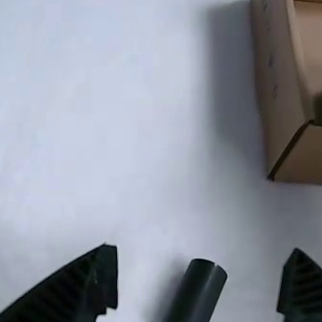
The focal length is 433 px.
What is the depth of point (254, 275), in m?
0.21
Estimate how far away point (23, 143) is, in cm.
22.1
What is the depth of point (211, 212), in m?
0.22
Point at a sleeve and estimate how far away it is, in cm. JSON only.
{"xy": [196, 301], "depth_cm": 17.9}
